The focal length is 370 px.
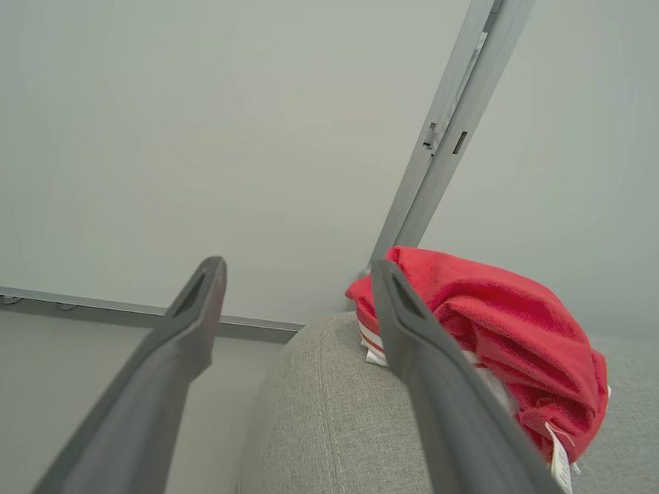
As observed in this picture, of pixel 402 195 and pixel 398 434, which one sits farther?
pixel 402 195

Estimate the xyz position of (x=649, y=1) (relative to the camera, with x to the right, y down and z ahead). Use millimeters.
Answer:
(434, -332, 509)

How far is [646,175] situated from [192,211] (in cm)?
76.3

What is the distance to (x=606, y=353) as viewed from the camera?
1.410ft

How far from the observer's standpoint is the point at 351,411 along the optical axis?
29.2cm

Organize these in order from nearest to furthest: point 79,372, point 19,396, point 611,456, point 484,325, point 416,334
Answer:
point 416,334 < point 484,325 < point 611,456 < point 19,396 < point 79,372

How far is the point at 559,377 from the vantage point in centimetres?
23.3

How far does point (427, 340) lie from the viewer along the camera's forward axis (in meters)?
0.079

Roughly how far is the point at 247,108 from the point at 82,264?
0.396 meters

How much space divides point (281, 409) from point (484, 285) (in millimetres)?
202

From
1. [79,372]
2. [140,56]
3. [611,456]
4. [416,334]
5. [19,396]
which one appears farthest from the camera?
[79,372]

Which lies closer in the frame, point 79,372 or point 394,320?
point 394,320

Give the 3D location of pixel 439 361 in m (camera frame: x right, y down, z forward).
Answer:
(0.021, 0.023, 0.075)

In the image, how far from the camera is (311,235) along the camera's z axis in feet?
2.064

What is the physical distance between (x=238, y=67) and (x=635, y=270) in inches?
32.74

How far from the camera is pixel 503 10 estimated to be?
0.500 m

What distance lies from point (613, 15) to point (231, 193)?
590mm

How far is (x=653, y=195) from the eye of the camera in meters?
0.682

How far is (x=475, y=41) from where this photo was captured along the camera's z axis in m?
0.513

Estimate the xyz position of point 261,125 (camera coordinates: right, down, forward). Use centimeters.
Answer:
(-9.9, -17.6, 51.9)

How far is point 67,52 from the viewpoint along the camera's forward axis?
0.422m

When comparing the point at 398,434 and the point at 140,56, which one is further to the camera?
the point at 140,56

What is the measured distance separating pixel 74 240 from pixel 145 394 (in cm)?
63.3
